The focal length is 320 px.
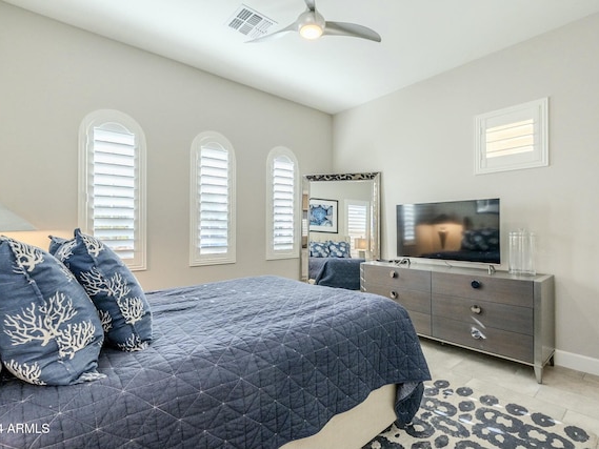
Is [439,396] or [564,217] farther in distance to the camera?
[564,217]

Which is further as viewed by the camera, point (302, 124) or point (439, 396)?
point (302, 124)

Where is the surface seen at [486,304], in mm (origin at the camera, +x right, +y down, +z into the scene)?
(1635, 697, 2716)

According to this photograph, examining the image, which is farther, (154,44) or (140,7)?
(154,44)

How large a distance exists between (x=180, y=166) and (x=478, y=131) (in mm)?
3184

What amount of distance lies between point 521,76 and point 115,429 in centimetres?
391

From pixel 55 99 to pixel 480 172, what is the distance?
403 centimetres

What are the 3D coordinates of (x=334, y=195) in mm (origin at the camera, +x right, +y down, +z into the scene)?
(505, -424, 4559)

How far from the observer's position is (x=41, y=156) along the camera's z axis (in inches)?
108

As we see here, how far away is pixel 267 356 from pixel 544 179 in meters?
2.99

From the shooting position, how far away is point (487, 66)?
10.6 feet

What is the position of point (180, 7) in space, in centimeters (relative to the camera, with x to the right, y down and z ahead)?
(-96, -175, 261)

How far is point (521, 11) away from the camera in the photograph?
2540mm

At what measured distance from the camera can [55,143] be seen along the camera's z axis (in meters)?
2.79

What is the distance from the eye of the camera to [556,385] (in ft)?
7.89

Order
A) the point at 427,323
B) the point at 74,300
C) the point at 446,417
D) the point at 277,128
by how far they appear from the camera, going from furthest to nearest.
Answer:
the point at 277,128 → the point at 427,323 → the point at 446,417 → the point at 74,300

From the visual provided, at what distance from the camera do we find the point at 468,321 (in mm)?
2839

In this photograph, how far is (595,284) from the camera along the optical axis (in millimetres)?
2558

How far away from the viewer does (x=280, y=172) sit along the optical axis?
4.37m

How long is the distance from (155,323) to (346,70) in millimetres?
3290

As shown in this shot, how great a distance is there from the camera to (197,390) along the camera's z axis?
105 cm

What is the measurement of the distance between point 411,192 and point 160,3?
314 cm

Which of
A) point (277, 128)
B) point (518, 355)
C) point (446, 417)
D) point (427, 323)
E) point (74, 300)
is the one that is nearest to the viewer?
point (74, 300)
